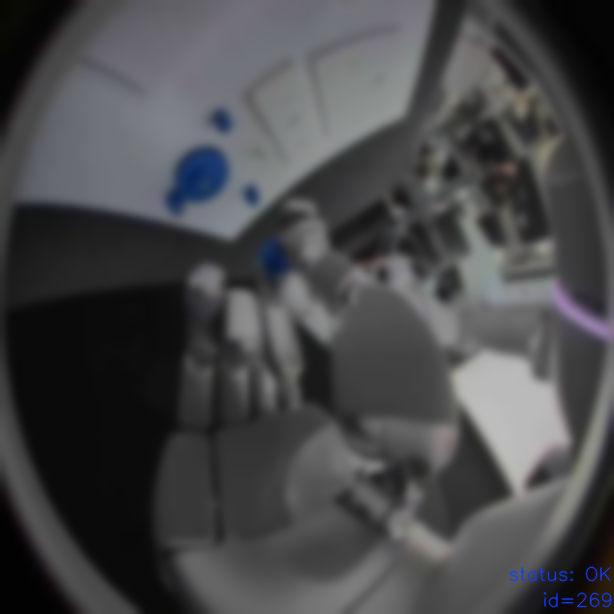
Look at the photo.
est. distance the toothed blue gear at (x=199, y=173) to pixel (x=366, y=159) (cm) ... 32.0
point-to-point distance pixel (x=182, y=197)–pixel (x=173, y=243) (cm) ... 10.5
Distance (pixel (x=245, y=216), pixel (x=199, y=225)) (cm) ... 8.5
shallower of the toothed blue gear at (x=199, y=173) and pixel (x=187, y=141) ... pixel (x=187, y=141)
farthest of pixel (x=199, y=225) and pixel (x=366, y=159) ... pixel (x=366, y=159)
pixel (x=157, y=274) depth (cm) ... 25.5
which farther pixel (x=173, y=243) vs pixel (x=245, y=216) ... pixel (x=245, y=216)
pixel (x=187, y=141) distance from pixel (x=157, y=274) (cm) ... 23.0
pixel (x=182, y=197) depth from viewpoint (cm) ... 15.1
